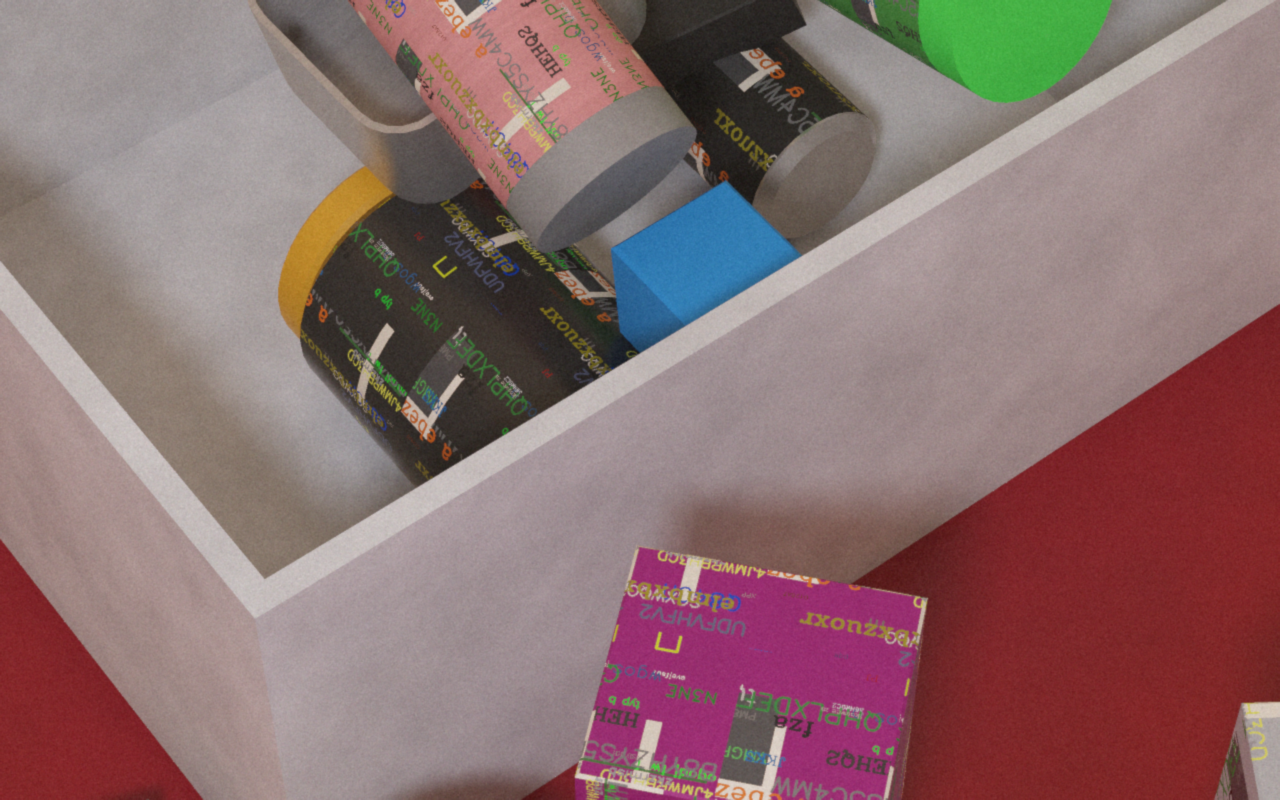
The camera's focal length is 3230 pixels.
[INFO] the spot at (313, 545) z distance from camera: 102.4 cm.
[INFO] the spot at (317, 60) depth value: 101.0 cm.
[INFO] the spot at (5, 73) depth (from camera): 106.0 cm.
[INFO] depth at the spot at (406, 382): 97.5 cm.
[INFO] the spot at (515, 404) depth from viewpoint: 95.3 cm.
[INFO] depth reading for the spot at (274, 542): 102.4 cm.
[INFO] the spot at (756, 430) depth (from camera): 91.0 cm.
